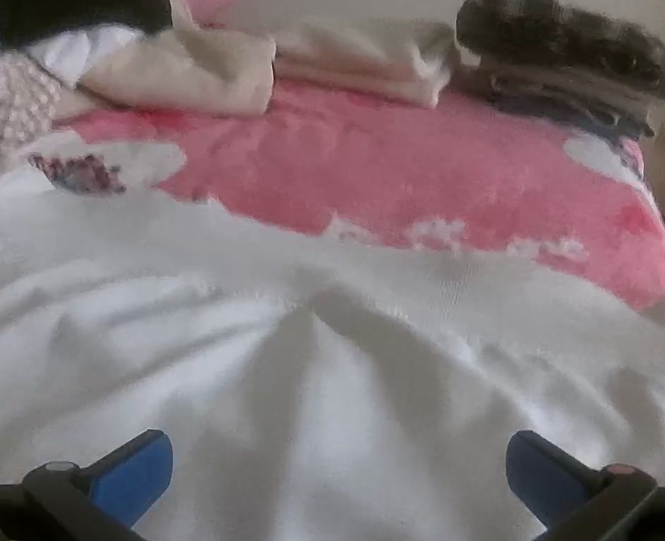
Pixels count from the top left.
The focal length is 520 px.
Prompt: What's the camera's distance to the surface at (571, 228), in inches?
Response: 14.2

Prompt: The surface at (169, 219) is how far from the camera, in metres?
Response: 0.304

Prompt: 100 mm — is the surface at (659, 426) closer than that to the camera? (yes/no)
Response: no

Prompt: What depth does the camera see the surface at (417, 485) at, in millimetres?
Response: 154

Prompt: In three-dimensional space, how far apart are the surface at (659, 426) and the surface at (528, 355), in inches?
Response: 2.7

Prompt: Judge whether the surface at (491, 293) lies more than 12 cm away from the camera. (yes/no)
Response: yes

